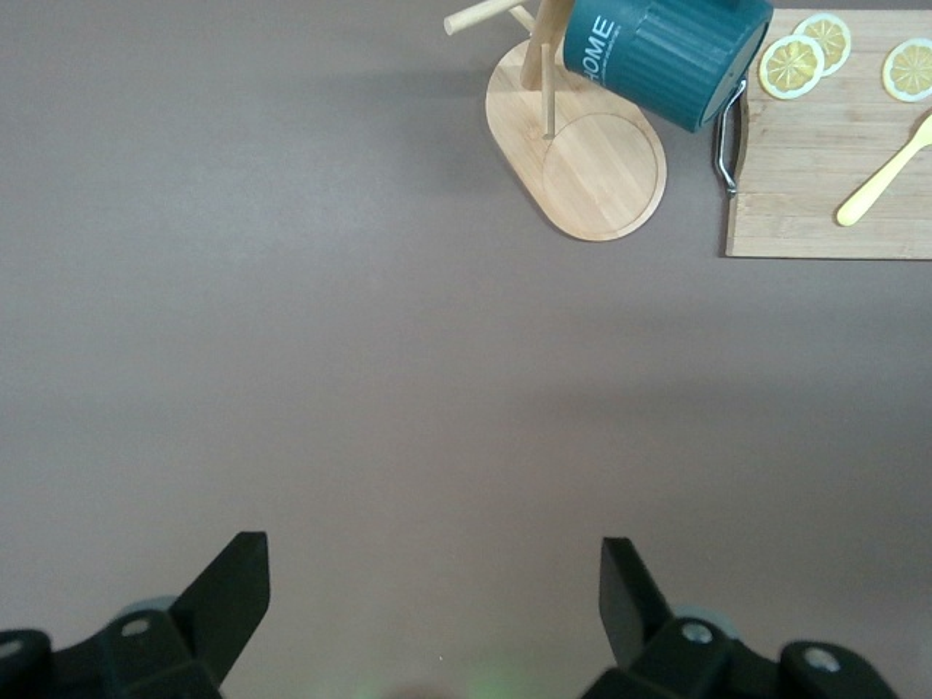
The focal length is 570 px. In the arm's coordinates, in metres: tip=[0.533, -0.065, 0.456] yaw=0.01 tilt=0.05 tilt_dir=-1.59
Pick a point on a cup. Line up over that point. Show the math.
Cup: at (661, 51)
Where the gripper would land: (462, 353)
Error right in the image ≈ 0.124 m
Error up in the image ≈ 0.209 m
Image right, in the arm's axes = (cos(yaw), sin(yaw)) = (cos(0.01), sin(0.01)) = (1.000, 0.010)
Image up, in the arm's axes = (-sin(yaw), cos(yaw)) = (-0.010, 1.000)
Move = error right × image right + error up × image up = 0.124 × (1.000, 0.010) + 0.209 × (-0.010, 1.000) = (0.122, 0.210) m
New position = tip + move = (0.533, -0.065) + (0.122, 0.210) = (0.655, 0.145) m
Length of the move = √(0.122² + 0.210²) = 0.243 m
Lined up before the move (within 0.02 m)? 0.243 ≥ 0.02, so no
